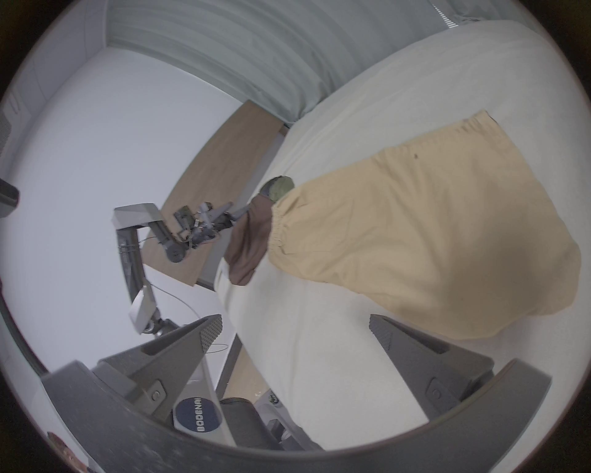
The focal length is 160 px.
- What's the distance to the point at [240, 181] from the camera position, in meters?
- The distance from the camera to the point at [240, 181] is 1.057 m.
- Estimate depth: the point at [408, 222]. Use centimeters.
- Along the camera's viewing axis, the point at [408, 222] is 17.2 cm out.
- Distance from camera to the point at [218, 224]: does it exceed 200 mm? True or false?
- True.
